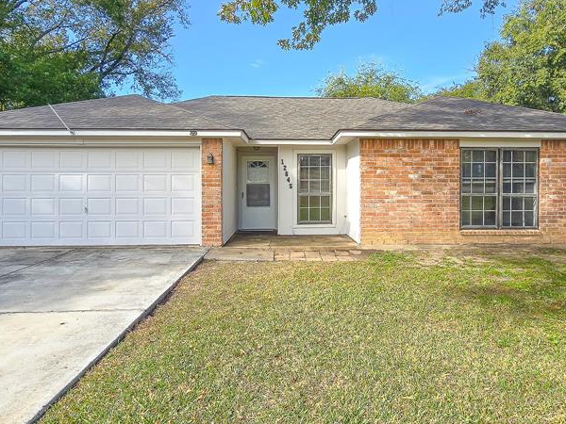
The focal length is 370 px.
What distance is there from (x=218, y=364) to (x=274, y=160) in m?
7.55

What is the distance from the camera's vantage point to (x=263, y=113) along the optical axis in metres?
11.6

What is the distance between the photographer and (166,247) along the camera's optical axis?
27.9 feet

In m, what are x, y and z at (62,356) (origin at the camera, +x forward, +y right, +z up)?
(3.60, -1.95, -1.26)

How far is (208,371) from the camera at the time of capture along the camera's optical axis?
329 cm

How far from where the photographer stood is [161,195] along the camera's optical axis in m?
8.56

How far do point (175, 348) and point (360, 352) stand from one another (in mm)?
1752

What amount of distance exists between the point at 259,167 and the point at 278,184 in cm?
102

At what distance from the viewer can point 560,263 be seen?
664 centimetres

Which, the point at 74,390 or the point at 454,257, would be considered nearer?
the point at 74,390

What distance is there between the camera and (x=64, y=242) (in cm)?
866

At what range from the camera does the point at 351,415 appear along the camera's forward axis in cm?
266

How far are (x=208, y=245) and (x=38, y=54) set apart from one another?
43.9ft

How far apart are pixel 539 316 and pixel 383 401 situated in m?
2.76

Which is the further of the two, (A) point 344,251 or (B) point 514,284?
(A) point 344,251

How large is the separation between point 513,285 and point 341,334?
3.27 m

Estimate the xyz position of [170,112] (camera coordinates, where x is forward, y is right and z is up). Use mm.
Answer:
(8843, -2670, 2462)

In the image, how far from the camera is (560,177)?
7997mm

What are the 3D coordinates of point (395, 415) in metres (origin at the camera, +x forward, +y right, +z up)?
(2.64, 0.79, -1.38)

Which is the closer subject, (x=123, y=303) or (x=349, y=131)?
(x=123, y=303)

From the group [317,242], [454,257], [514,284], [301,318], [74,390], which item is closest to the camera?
[74,390]

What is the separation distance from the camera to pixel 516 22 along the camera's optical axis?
1940 centimetres

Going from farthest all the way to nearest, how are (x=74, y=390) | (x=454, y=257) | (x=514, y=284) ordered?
1. (x=454, y=257)
2. (x=514, y=284)
3. (x=74, y=390)
